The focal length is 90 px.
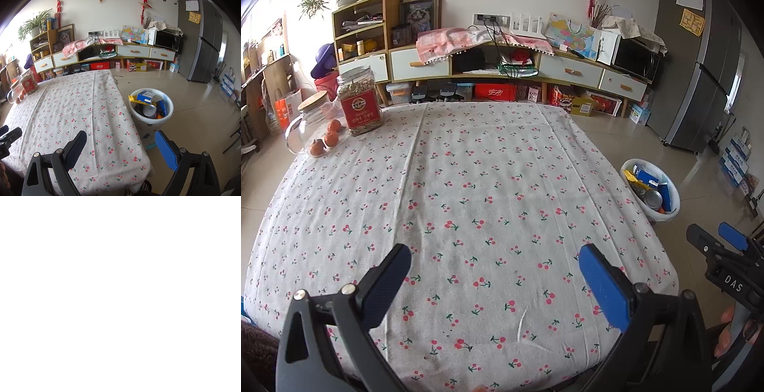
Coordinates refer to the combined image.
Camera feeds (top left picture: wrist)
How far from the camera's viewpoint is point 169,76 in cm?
126.6

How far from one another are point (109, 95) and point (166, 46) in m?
1.32

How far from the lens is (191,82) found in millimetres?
1215

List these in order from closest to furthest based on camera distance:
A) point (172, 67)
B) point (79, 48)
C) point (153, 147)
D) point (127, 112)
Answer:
1. point (127, 112)
2. point (153, 147)
3. point (79, 48)
4. point (172, 67)

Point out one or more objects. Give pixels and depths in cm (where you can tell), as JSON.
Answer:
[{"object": "yellow wrapper", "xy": [132, 98], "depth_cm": 35.5}, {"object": "grey fridge", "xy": [206, 49]}, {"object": "blue box", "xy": [146, 96], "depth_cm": 33.8}, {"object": "tin can", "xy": [149, 110], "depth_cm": 34.4}, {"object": "white bin", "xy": [170, 105], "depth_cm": 35.1}]

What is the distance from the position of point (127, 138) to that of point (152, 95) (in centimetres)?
21.1

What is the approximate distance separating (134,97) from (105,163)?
268mm

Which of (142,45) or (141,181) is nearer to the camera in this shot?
(141,181)

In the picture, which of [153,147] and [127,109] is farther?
[153,147]

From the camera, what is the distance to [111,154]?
0.20 meters

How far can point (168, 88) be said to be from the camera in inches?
39.92

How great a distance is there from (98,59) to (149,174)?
4.244 feet

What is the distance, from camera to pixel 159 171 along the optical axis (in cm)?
40.4

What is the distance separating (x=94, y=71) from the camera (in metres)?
0.51

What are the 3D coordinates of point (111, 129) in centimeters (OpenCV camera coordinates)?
(-2.6, 6.6, 25.4)

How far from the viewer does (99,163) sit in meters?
0.18

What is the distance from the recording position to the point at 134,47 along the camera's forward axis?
108.8 centimetres

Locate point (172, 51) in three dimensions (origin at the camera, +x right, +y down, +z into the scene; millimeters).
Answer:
(839, -884, 1145)
